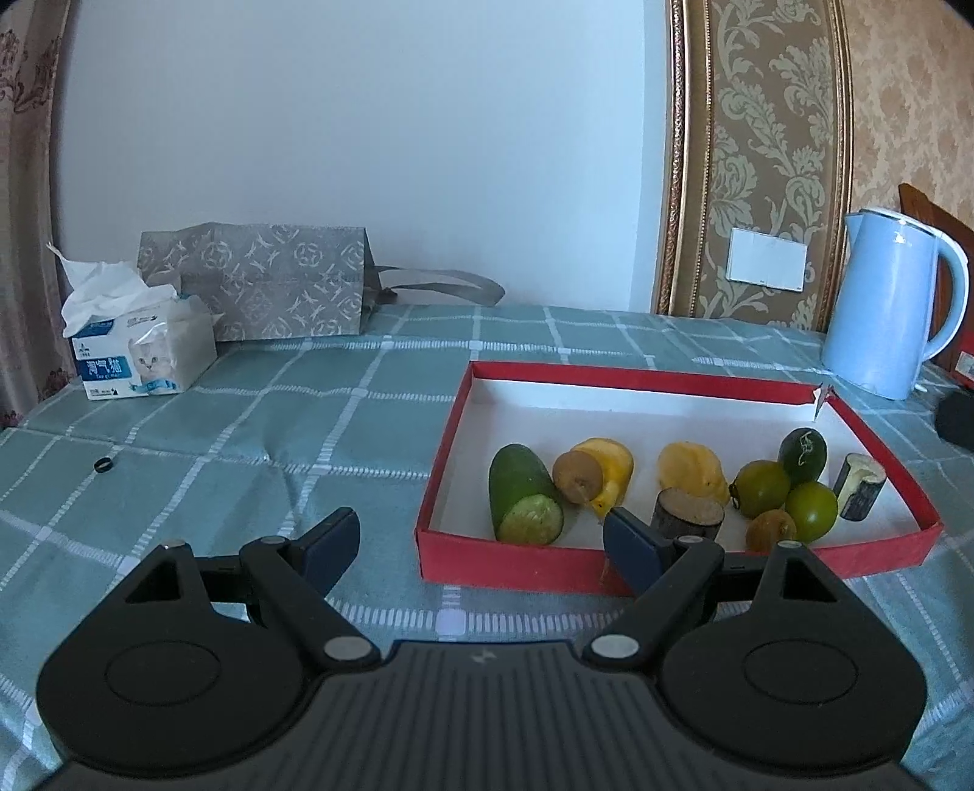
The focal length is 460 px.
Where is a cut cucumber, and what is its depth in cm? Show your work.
Location: (525, 504)
Opposite edges: (489, 499), (557, 490)
Apparent size = √((557 - 489)² + (499 - 490)²) = 69 px
Real size ≈ 3.3 cm
Depth = focal length · real size / apparent size = 460 · 3.3 / 69 = 22.0 cm
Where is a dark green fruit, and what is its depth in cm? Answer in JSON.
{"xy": [803, 454], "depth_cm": 21.3}
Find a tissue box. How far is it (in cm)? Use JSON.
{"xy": [153, 350], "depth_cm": 32.9}
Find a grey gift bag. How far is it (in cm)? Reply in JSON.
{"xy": [275, 281], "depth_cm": 44.9}
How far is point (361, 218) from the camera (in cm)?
70.9
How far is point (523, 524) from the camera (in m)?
0.202
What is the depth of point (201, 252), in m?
0.419
